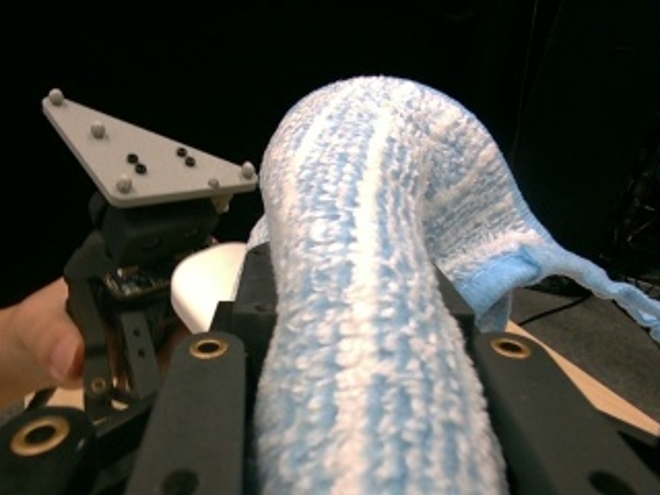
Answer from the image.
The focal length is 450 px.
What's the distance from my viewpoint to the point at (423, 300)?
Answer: 0.073 m
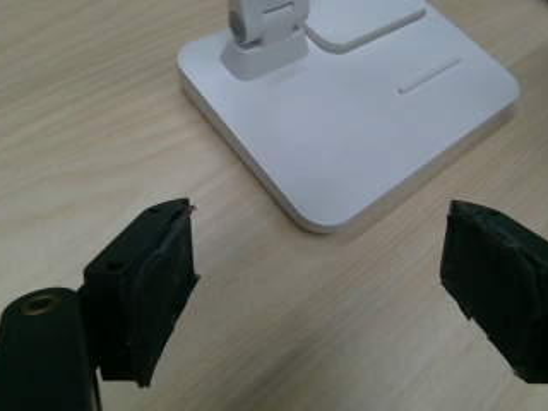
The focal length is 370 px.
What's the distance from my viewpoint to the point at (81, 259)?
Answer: 0.151 m
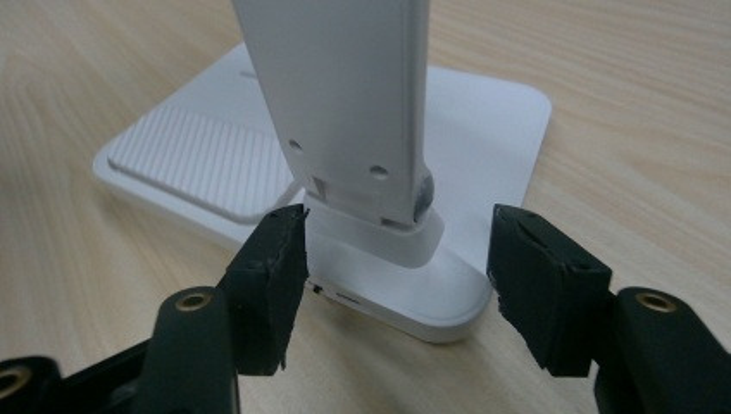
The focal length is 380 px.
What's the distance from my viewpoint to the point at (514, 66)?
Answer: 0.196 m
